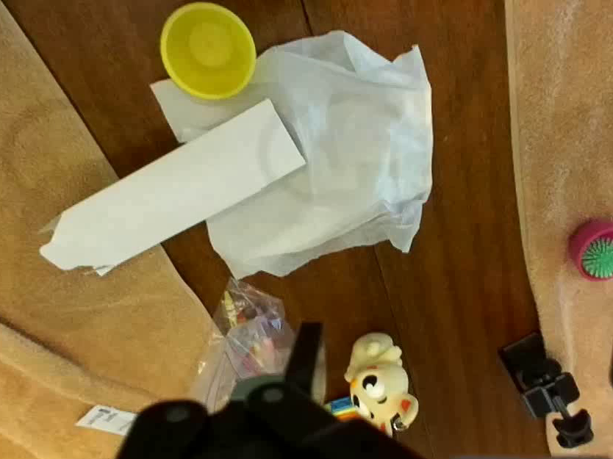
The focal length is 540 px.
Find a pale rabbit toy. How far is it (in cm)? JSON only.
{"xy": [387, 406], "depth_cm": 47.5}
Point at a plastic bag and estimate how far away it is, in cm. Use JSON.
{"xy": [352, 98], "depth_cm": 41.4}
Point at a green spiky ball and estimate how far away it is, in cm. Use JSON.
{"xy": [603, 258], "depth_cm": 50.6}
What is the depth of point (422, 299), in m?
0.542
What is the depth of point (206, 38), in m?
0.374
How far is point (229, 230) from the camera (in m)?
0.455
